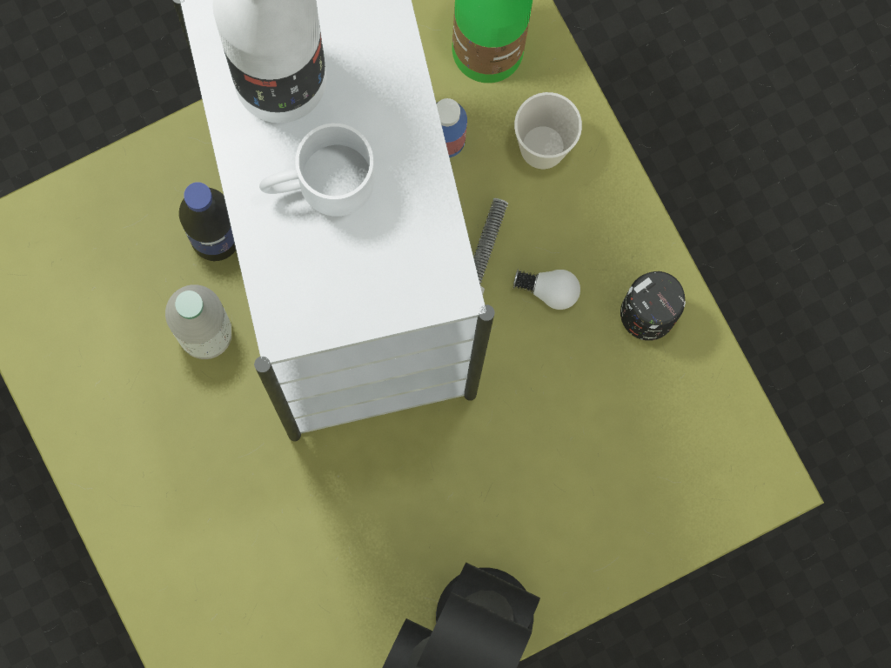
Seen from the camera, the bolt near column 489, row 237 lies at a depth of two hundred seventy-two centimetres.
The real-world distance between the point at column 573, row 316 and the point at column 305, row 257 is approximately sixty-six centimetres.
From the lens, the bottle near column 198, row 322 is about two hundred fifty-five centimetres away.
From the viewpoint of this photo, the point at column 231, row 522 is two hundred sixty-eight centimetres away.
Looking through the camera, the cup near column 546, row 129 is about two hundred seventy-six centimetres away.
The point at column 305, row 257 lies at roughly two hundred thirteen centimetres from the camera.
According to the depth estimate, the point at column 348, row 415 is two hundred sixty-nine centimetres from the camera.
